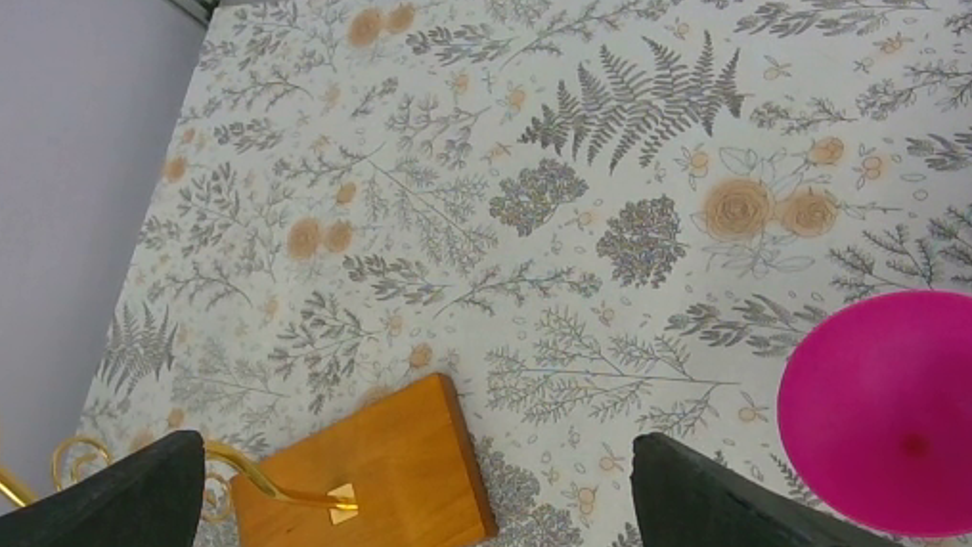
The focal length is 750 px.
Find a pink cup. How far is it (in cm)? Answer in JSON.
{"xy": [907, 354], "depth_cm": 27.0}
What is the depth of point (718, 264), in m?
0.460
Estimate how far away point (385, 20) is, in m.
0.669
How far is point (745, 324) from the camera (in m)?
0.443
